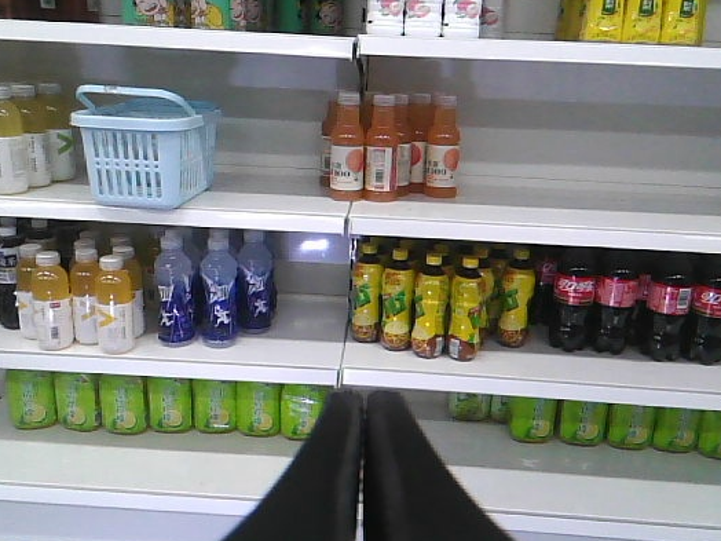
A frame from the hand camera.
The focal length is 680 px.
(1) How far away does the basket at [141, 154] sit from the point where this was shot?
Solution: 44.4 inches
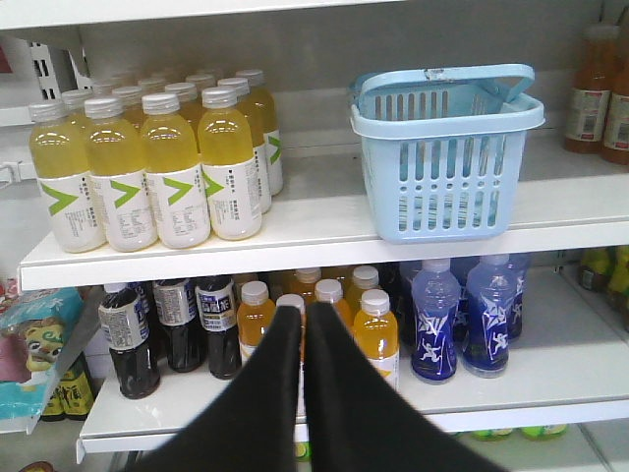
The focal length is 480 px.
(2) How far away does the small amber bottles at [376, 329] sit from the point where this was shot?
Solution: 26.8 inches
